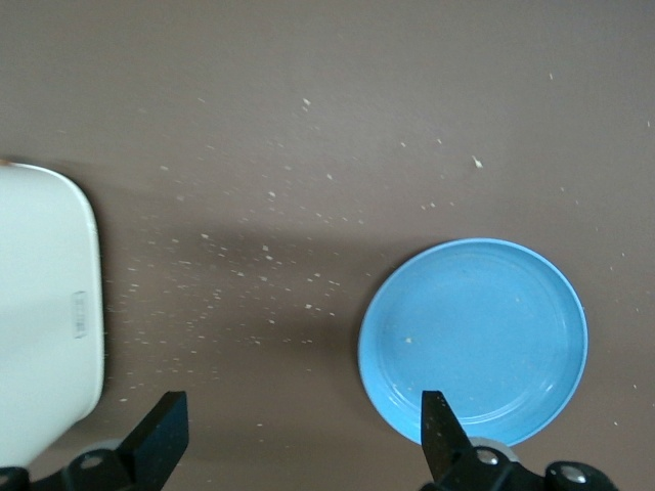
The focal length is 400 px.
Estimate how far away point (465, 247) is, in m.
0.334
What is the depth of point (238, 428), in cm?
37.9
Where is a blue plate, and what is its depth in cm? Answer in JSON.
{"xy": [473, 339], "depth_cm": 36.0}
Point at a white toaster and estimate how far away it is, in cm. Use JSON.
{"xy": [46, 308], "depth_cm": 27.7}
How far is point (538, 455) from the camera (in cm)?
38.7
